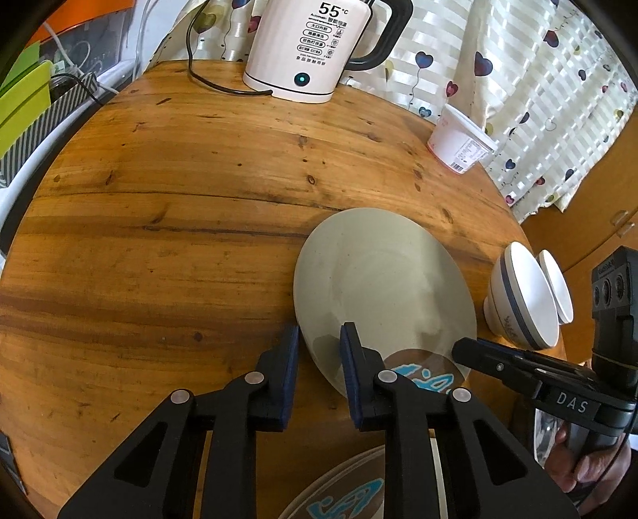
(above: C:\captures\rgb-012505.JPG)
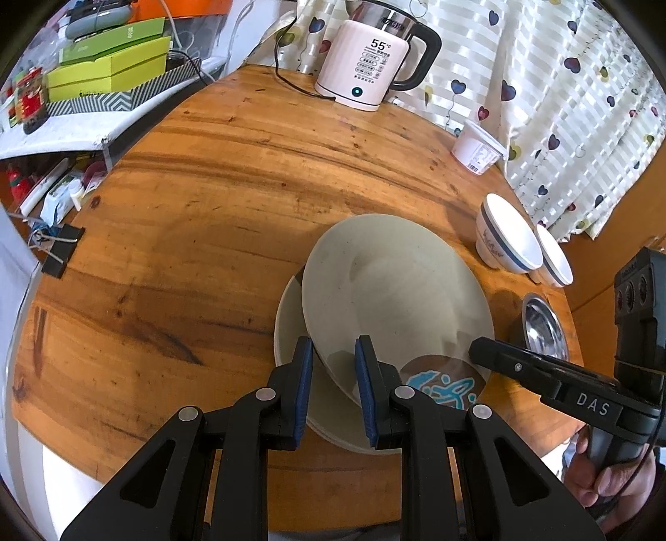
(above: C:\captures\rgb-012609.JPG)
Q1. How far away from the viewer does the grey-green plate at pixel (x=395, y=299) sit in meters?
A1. 0.170 metres.

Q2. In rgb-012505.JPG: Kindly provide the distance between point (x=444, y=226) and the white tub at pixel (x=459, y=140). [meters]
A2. 0.183 metres.

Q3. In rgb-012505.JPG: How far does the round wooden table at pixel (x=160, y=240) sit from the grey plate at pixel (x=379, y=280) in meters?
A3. 0.149 metres.

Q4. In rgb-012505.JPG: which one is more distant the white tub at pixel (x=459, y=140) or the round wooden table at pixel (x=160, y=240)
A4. The white tub.

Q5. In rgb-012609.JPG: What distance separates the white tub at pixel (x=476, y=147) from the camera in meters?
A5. 0.405 metres.

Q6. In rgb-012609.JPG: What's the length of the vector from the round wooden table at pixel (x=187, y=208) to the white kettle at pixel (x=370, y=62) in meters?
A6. 0.409 metres.

